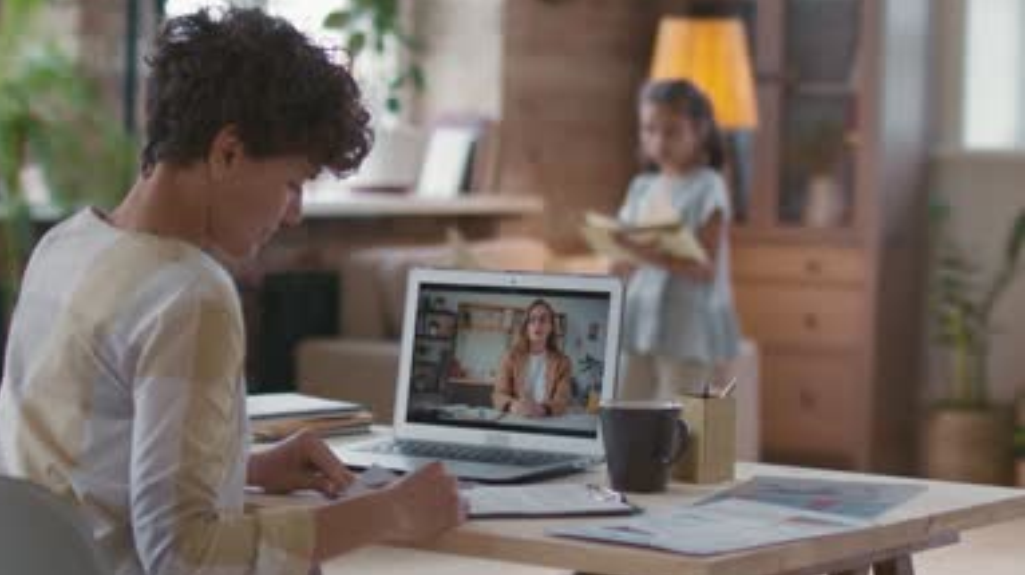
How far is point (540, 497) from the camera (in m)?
2.602
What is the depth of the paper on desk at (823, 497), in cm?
269.1
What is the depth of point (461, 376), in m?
3.047
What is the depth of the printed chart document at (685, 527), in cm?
243.9
